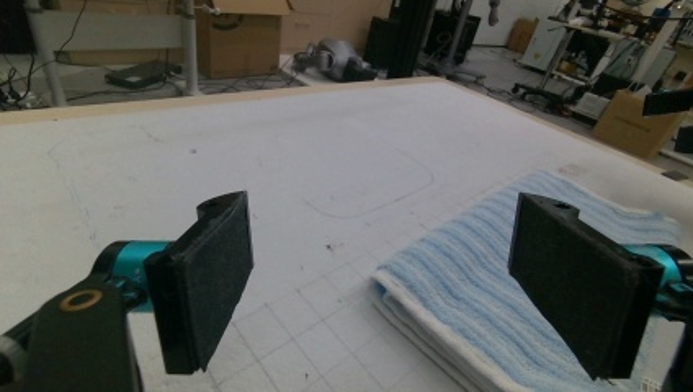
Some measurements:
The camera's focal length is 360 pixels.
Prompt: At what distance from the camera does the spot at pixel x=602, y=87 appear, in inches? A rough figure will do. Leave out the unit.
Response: 119

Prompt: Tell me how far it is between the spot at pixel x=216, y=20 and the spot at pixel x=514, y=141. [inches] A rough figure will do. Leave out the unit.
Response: 87

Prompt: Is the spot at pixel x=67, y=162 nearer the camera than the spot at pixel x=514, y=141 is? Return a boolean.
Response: True

